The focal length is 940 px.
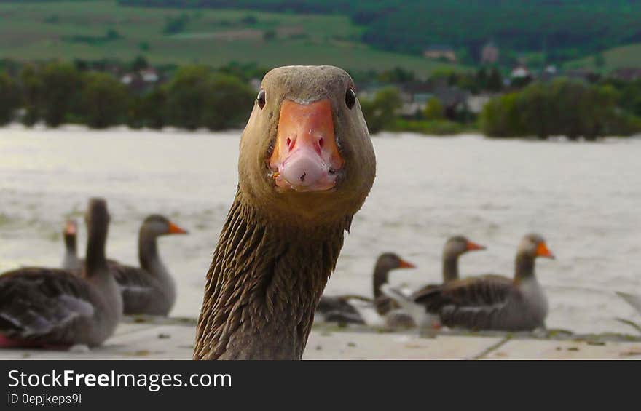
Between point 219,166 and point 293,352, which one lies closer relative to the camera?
point 293,352

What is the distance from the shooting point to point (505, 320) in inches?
381

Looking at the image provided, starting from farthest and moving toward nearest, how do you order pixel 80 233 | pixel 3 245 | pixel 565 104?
pixel 565 104 → pixel 80 233 → pixel 3 245

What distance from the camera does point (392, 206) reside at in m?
31.8

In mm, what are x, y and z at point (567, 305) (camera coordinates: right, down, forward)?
(3901, 1579, 14906)

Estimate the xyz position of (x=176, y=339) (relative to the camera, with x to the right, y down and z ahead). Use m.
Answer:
(-1.17, 1.09, 7.65)

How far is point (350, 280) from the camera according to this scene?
17078 millimetres

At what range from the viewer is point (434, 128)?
57406 millimetres

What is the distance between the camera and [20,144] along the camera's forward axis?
197 feet

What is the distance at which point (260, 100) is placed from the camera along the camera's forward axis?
2.59 m

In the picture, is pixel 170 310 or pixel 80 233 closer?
pixel 170 310

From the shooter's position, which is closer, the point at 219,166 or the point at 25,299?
the point at 25,299

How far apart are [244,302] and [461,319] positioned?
6705 millimetres

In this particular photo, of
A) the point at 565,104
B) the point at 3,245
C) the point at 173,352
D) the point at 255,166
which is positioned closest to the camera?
the point at 255,166

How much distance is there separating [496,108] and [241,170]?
46.6m

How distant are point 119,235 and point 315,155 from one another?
22.0m

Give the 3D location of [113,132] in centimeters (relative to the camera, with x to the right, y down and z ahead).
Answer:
(-1541, -549, 7031)

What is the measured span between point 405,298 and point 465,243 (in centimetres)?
232

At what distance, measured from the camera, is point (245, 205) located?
111 inches

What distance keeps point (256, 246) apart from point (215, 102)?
4445cm

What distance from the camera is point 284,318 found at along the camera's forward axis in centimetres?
291

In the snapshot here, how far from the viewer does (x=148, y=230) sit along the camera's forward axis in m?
11.2

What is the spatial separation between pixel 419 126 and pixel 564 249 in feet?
106
